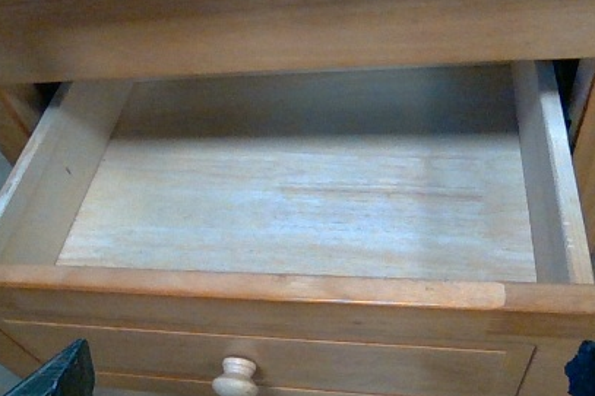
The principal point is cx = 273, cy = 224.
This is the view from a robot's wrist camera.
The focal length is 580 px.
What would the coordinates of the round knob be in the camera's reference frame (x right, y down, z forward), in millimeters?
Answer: [-20, 85, 305]
